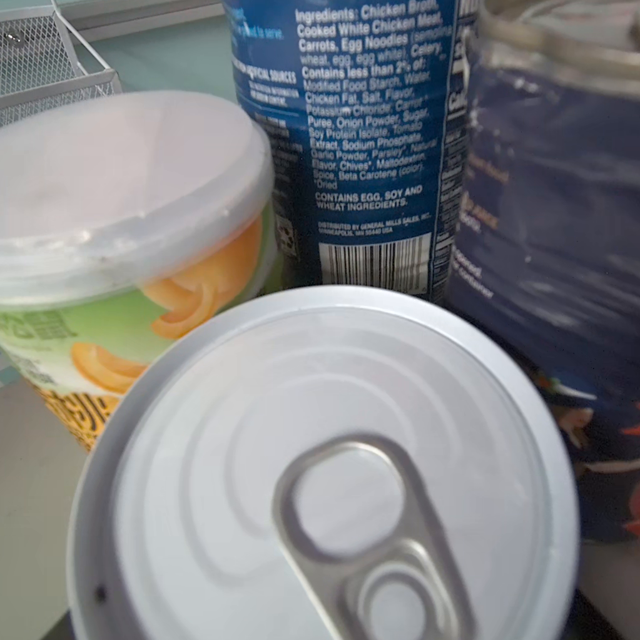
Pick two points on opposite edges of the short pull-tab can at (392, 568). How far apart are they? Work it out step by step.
True size ≈ 1.8 cm
Edges: (314, 602), (447, 545)
Size in the image = √((447 - 314)² + (602 - 545)²) = 145 px
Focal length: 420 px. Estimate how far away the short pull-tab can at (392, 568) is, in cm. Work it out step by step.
Distance = focal length · true size / size in the image = 420 · 1.8 / 145 = 5.2 cm
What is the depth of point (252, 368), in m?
0.082
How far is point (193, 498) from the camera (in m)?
0.064
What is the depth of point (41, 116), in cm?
10.9
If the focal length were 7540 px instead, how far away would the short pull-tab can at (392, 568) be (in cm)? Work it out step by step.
Distance = focal length · true size / size in the image = 7540 · 1.8 / 145 = 93.6 cm
